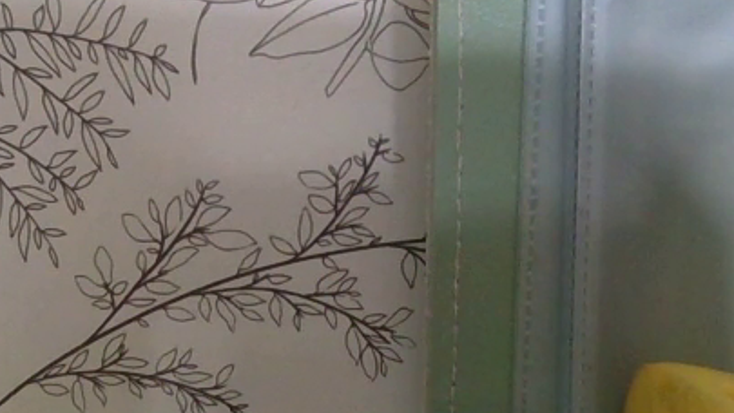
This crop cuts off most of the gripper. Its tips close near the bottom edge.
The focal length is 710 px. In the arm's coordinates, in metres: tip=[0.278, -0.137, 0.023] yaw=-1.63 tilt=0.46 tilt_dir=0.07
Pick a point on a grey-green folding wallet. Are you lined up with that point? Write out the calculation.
Grey-green folding wallet: pixel (638, 107)
Where the gripper would land: (287, 373)
Offset right in the image: about 0.047 m
Offset up in the image: about 0.039 m
Image right, in the arm's axes = (cos(yaw), sin(yaw)) = (cos(-1.63), sin(-1.63)) = (-0.059, -0.998)
Image up, in the arm's axes = (-sin(yaw), cos(yaw)) = (0.998, -0.059)
Move = offset right * image right + offset up * image up = 0.047 * (-0.059, -0.998) + 0.039 * (0.998, -0.059) = (0.036, -0.049) m
Target = tip + move = (0.278, -0.137) + (0.036, -0.049) = (0.314, -0.186) m
Length of the move = sqrt(0.036^2 + (-0.049)^2) = 0.061 m
Lined up (within 0.02 m)? 0.061 >= 0.02, so no
